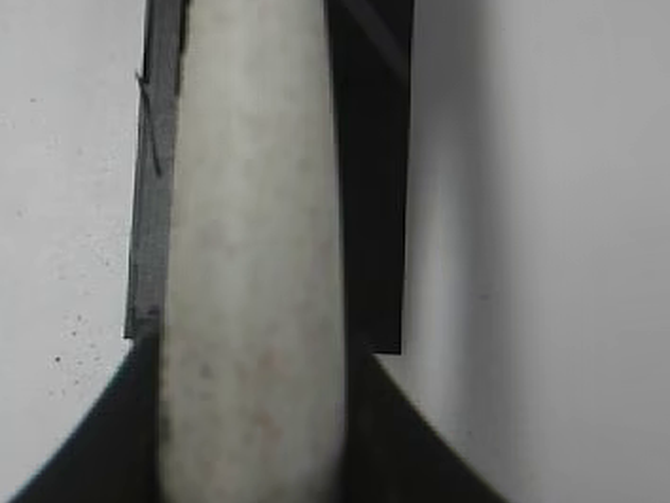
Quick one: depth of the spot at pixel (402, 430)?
The spot at pixel (402, 430) sits about 3.7 inches away.
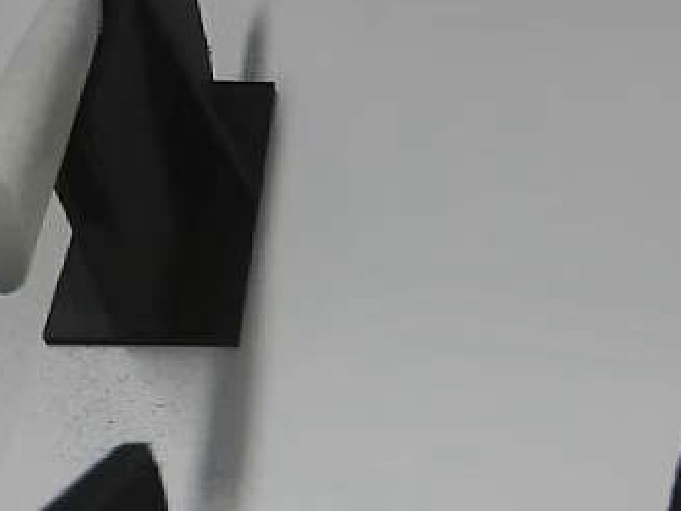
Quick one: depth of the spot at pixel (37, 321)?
The spot at pixel (37, 321) sits about 16.7 inches away.
